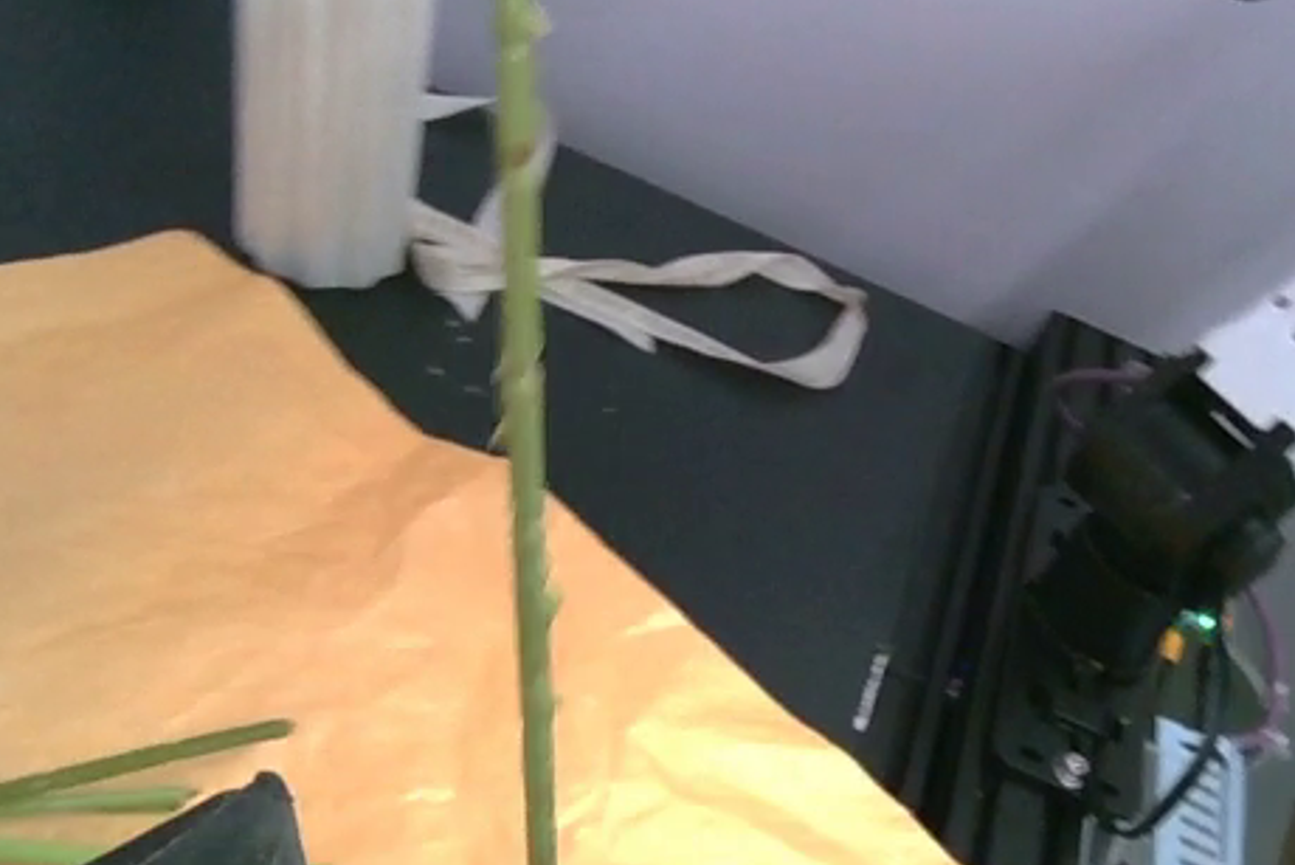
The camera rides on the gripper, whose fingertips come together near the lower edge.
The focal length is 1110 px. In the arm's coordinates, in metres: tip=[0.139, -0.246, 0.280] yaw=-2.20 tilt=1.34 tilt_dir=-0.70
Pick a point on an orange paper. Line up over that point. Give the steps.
Orange paper: at (167, 525)
Spot straight below the gripper: below the image
Error right in the image ~ -0.174 m
Error up in the image ~ 0.257 m
Image right, in the arm's axes = (cos(yaw), sin(yaw)) = (cos(-2.20), sin(-2.20)) = (-0.589, -0.808)
Image up, in the arm's axes = (-sin(yaw), cos(yaw)) = (0.808, -0.589)
Move = error right * image right + error up * image up = -0.174 * (-0.589, -0.808) + 0.257 * (0.808, -0.589) = (0.310, -0.011) m
New position = tip + move = (0.139, -0.246) + (0.310, -0.011) = (0.449, -0.257) m
Distance to move = sqrt(0.310**2 + (-0.011)**2) = 0.310 m
Lined up before the move (within 0.02 m)? 0.310 >= 0.02, so no
